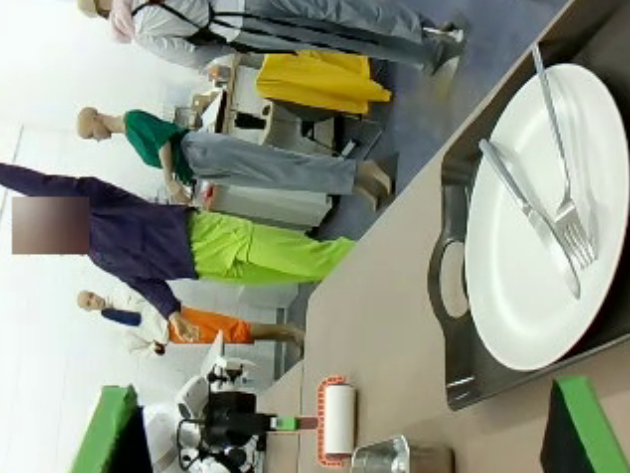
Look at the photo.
Please tell me the depth of pixel 543,150 as seen from the camera. (in inches) Answer in JSON.

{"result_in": 23.4}

Depth reading at pixel 88,368 in inches? Answer in JSON.

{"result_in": 191.8}

What distance is the plate near 515,257 from the camera at in inches? Answer in JSON.

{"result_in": 24.8}

Is pixel 84,56 less than 240 inches from the camera? Answer in JSON.

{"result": true}

In this picture, how far from the camera is pixel 599,42 in inches? Answer in JSON.

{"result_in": 21.7}

